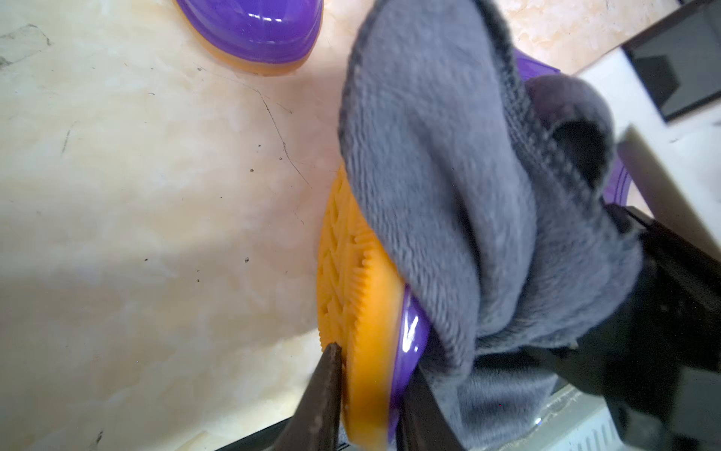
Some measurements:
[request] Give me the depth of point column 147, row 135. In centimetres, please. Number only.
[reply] 13.1
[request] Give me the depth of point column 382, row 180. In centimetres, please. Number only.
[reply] 6.3
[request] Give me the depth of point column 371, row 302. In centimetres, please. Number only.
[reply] 6.8
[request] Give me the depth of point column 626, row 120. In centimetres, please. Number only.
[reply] 8.8
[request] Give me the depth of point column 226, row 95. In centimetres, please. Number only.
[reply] 14.6
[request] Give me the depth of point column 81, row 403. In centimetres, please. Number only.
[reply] 11.3
